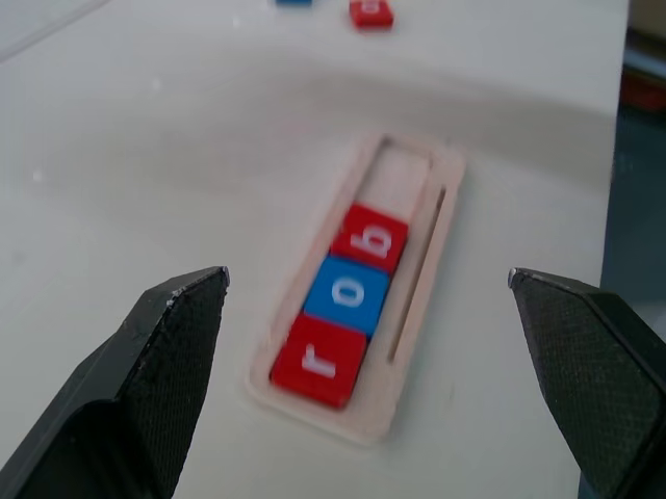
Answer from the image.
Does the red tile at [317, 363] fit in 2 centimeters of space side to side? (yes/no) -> no
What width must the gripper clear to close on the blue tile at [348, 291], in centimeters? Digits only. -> 3.0
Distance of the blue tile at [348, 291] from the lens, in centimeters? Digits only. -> 17.8
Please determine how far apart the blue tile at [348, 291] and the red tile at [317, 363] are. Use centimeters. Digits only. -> 3.5
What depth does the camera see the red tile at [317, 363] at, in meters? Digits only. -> 0.159
